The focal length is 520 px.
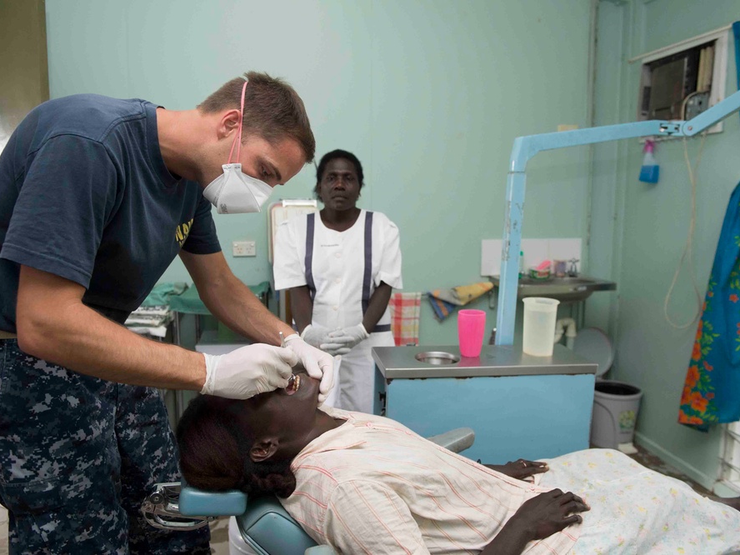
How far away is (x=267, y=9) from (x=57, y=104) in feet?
7.63

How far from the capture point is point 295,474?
110 centimetres

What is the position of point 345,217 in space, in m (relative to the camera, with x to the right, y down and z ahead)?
(-0.12, -0.29, 2.50)

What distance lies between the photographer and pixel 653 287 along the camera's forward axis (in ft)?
10.0

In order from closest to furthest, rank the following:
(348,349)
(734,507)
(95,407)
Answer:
(95,407) → (734,507) → (348,349)

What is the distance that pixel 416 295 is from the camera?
3.28 metres

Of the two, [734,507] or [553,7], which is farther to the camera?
[553,7]

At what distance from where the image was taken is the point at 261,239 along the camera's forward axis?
311 cm

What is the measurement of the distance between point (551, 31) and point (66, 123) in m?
3.19

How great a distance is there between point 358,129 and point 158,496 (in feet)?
8.19

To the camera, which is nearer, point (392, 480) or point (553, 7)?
point (392, 480)

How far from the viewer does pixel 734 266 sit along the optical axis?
93.5 inches

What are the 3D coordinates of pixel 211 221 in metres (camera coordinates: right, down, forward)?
(-0.46, -0.16, 1.52)

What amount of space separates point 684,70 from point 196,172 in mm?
2779

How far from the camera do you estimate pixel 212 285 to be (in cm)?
155

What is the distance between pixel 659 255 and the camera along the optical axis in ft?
9.87

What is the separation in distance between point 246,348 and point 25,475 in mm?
531

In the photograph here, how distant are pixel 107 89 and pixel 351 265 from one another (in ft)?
5.86

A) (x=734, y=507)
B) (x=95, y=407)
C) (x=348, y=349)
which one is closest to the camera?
(x=95, y=407)

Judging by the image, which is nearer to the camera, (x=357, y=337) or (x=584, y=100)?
(x=357, y=337)

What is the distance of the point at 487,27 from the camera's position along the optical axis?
323 cm

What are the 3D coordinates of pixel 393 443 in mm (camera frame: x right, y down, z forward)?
(55, 383, 1196)

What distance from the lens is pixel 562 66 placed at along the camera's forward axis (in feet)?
11.0
